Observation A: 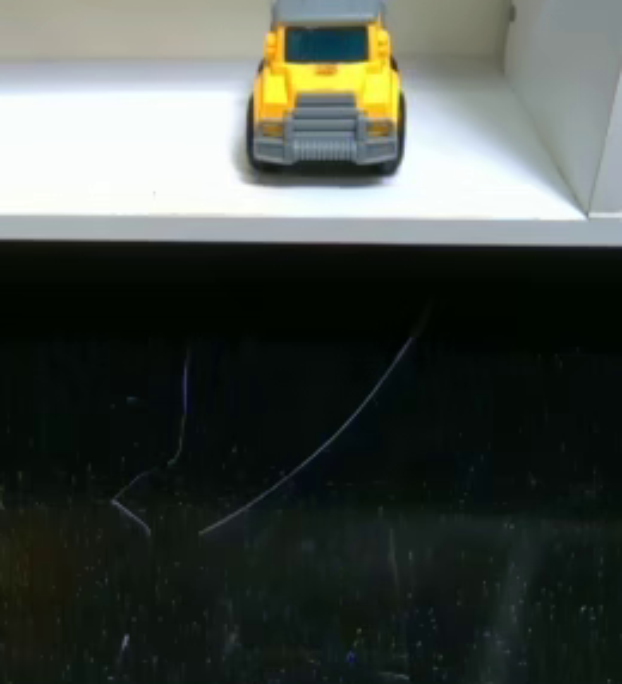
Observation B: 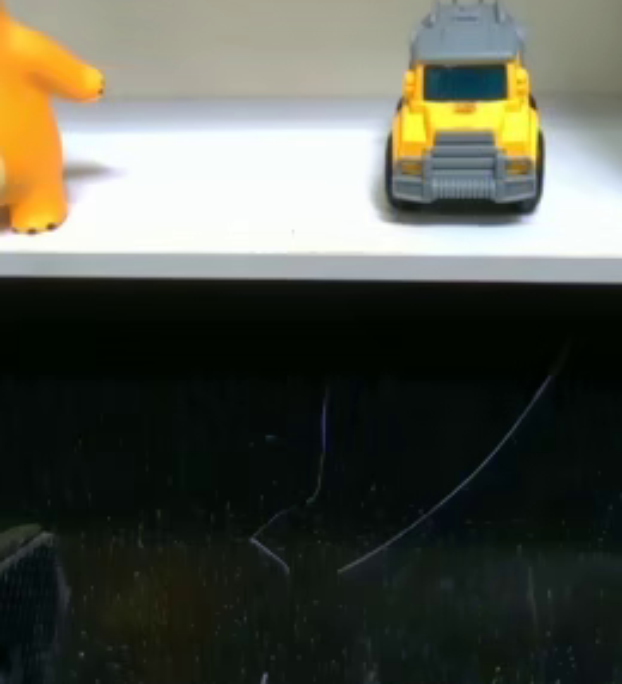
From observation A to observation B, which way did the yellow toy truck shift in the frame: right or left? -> Right
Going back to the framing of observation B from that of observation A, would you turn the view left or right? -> Left
